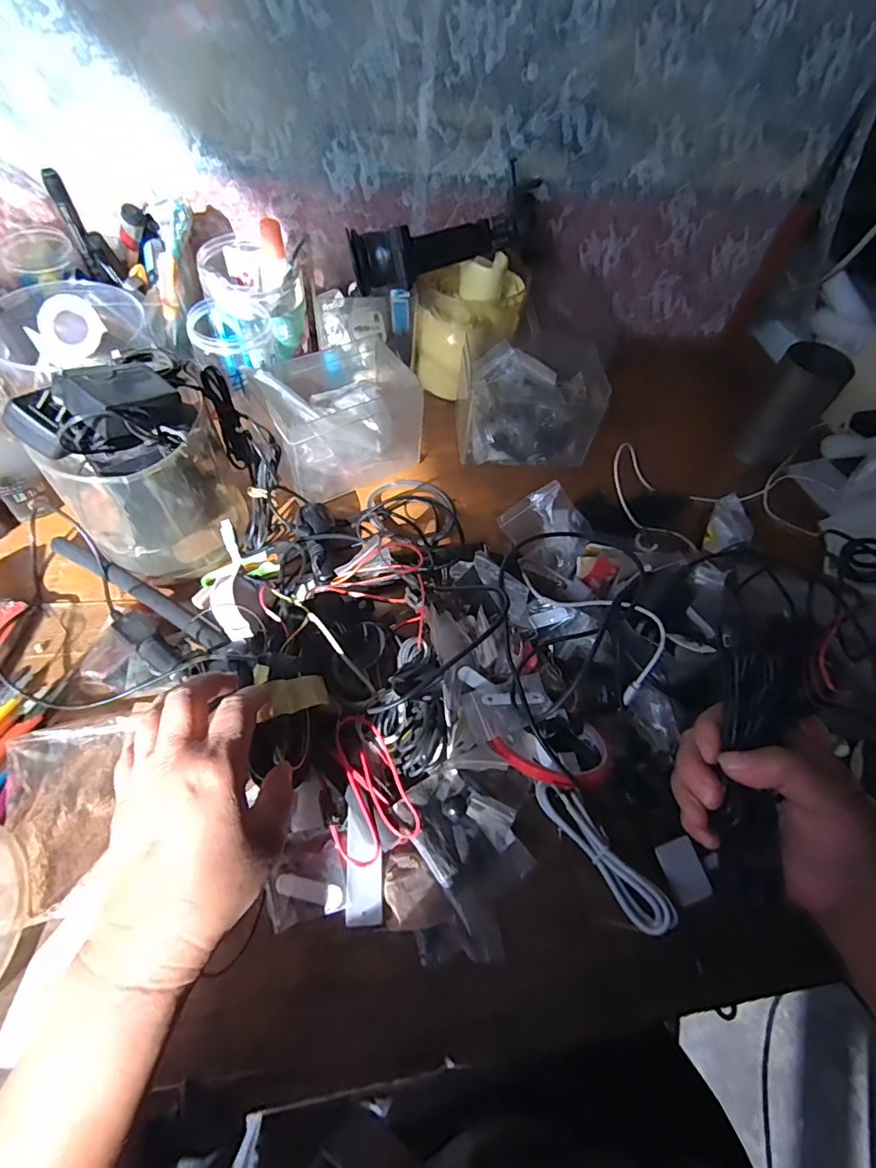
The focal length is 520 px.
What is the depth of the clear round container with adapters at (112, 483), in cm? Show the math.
Endpoints: (73, 368), (219, 566)
True size ≈ 19.1 cm
Size in pixels = √((219 - 73)² + (566 - 368)²) = 246 px
Depth = focal length × true size / size in pixels = 520 × 19.1 / 246 = 40.4 cm
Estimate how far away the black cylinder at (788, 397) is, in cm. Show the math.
Endpoints: (830, 346), (750, 467)
True size ≈ 15.6 cm
Size in pixels = √((830 - 750)² + (467 - 346)²) = 145 px
Depth = focal length × true size / size in pixels = 520 × 15.6 / 145 = 55.9 cm
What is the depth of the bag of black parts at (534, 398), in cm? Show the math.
Endpoints: (458, 404), (608, 404)
True size ≈ 16.0 cm
Size in pixels = 608 - 458 = 150 px
Depth = focal length × true size / size in pixels = 520 × 16.0 / 150 = 55.5 cm
